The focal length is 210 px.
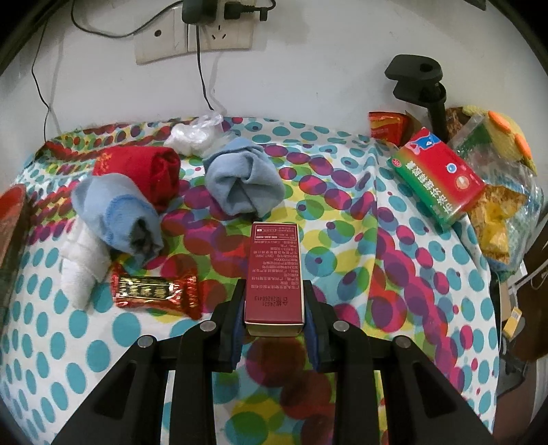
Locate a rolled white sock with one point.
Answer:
(83, 267)

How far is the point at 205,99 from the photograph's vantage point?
0.828ft

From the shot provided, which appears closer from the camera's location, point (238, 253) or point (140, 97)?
point (238, 253)

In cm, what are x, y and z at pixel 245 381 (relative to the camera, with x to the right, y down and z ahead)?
(-1.6, 8.3, 9.6)

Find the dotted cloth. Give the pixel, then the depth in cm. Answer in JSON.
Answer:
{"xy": [343, 213], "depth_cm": 18.2}

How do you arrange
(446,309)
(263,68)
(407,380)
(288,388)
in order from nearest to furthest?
1. (407,380)
2. (288,388)
3. (446,309)
4. (263,68)

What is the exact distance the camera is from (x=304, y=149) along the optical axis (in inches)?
9.64

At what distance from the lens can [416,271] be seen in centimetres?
14.8

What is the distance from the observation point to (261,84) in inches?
9.49

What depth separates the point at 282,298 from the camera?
9.8 centimetres

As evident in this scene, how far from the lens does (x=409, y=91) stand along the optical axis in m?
0.195

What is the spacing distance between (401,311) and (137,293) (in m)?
0.180

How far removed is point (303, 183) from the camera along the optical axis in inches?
7.97

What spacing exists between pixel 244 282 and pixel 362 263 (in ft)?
0.257

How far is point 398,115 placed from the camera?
0.830ft

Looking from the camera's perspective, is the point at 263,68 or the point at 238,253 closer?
the point at 238,253

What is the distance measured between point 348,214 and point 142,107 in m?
0.336

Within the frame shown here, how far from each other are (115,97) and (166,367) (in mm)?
378

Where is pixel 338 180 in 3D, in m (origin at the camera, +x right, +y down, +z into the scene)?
(0.068, -0.054, 0.210)

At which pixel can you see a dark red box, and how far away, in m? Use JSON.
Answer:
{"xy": [274, 270], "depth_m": 0.108}

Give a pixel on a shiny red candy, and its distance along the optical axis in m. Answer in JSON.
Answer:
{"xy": [154, 290], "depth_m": 0.109}
